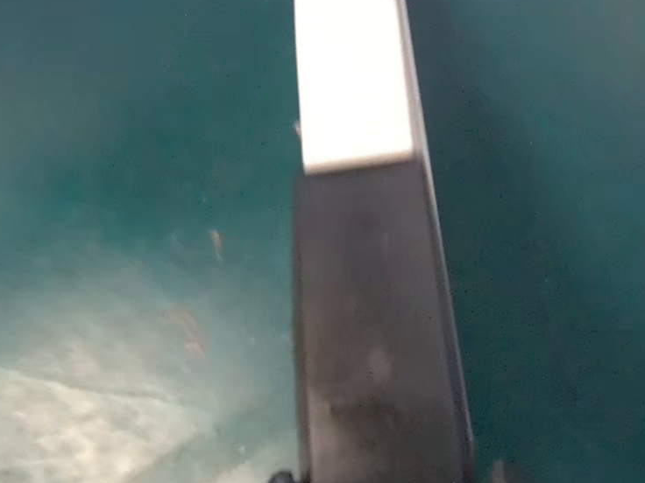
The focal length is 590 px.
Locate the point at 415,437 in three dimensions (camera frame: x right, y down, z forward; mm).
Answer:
(16, 29, 98)

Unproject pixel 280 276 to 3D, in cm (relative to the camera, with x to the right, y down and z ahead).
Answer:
(-1.0, 0.8, 16.7)

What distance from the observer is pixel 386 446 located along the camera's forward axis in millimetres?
99

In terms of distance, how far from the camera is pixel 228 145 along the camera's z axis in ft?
0.568

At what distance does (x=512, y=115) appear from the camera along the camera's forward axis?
0.162 meters

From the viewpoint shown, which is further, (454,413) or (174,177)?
(174,177)

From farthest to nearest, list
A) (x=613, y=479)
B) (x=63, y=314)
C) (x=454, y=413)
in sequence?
1. (x=63, y=314)
2. (x=613, y=479)
3. (x=454, y=413)

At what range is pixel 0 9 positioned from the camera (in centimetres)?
18.9

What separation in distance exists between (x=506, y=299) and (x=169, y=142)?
10.4 centimetres

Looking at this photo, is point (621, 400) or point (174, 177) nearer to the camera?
point (621, 400)

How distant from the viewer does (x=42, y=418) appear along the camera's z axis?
0.562 feet

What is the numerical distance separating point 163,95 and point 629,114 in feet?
0.447

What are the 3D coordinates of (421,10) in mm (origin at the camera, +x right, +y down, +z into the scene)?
(30, -66, 169)

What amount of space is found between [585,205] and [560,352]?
3.8cm

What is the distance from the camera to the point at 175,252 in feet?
0.564

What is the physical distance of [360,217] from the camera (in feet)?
0.354

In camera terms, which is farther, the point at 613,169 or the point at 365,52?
the point at 613,169

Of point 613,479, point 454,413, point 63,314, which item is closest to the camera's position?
point 454,413

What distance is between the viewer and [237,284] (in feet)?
0.551

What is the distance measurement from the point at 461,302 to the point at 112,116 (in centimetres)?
11.3

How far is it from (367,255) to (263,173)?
0.072 metres

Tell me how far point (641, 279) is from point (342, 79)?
98 mm

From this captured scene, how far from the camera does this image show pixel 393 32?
0.389 ft
